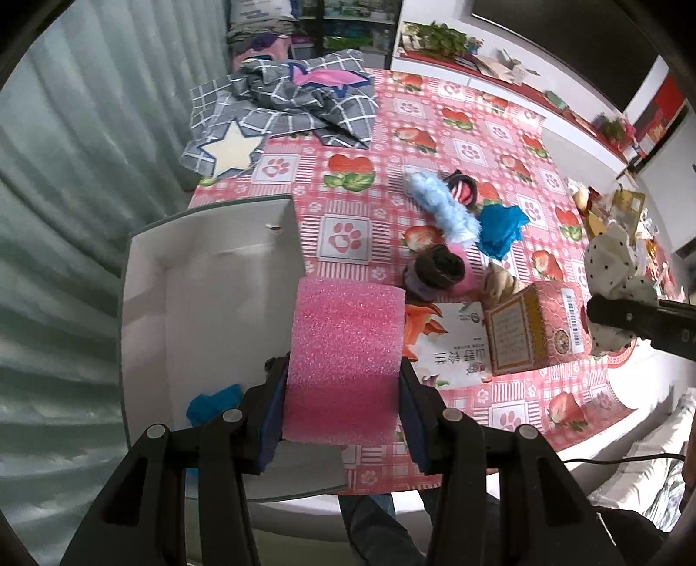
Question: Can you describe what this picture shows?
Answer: A gripper holds a pink sponge-like block above a table with a strawberry-patterned cover, where a white box, a checked cloth, a printed carton and other small items are lying.

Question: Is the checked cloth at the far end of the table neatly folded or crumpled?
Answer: It is crumpled in a loose heap.

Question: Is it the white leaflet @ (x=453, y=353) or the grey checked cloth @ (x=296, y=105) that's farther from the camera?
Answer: grey checked cloth

